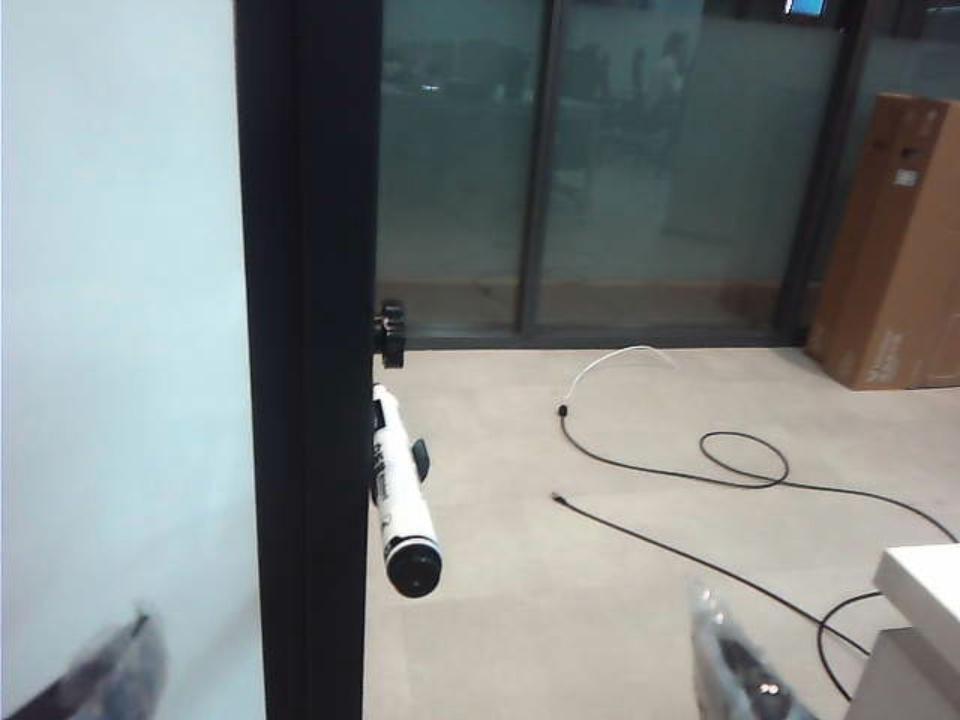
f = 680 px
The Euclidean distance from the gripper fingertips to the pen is 4.3 inches.
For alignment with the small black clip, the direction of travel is left.
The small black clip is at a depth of 8.3 inches.
